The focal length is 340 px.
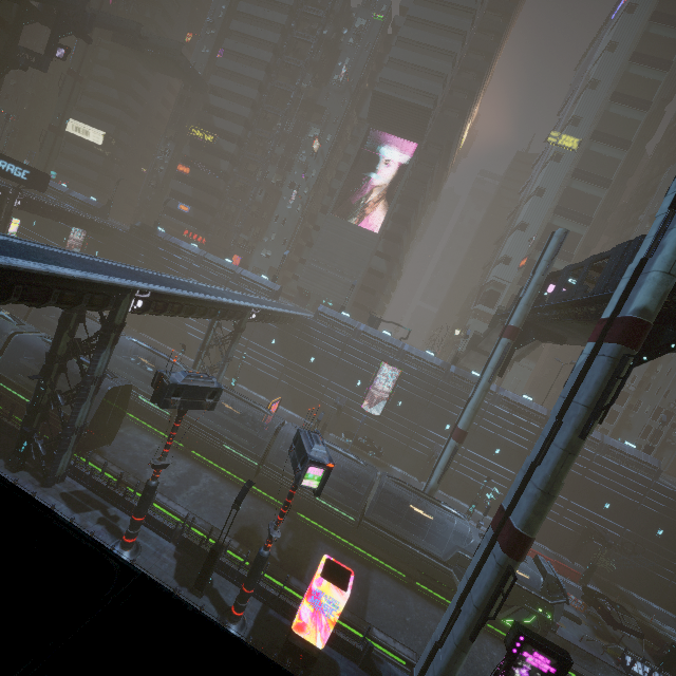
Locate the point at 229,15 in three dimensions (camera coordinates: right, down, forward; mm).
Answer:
(-18358, -54716, 57312)

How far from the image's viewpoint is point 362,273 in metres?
52.5

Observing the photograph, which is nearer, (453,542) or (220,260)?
(453,542)

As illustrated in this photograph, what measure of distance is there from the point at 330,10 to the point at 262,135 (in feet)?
70.1

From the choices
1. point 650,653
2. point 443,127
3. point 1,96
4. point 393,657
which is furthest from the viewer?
point 1,96

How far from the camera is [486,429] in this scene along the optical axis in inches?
1535

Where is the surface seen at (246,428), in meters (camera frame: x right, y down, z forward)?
(-7.08, 7.00, 26.20)

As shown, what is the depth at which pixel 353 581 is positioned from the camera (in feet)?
73.8

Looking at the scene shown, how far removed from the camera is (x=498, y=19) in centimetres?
5150

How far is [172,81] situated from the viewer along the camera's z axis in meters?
67.9

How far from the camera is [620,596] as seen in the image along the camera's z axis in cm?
3441

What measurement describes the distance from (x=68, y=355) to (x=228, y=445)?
1268cm

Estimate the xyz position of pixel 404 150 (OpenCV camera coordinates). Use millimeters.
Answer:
(13025, -36991, 66688)

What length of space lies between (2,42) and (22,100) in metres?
45.1

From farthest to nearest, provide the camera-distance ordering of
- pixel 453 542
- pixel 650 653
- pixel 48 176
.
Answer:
1. pixel 48 176
2. pixel 650 653
3. pixel 453 542

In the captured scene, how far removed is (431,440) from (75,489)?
111ft

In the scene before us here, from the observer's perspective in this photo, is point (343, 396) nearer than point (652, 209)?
Yes

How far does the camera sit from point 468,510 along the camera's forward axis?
34969 mm

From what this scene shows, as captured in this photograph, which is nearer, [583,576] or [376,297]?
[583,576]

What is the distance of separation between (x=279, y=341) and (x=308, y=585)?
28.6 meters

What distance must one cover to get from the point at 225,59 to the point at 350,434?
6185cm

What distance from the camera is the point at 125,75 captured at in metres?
61.0

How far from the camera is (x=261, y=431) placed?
87.5 feet
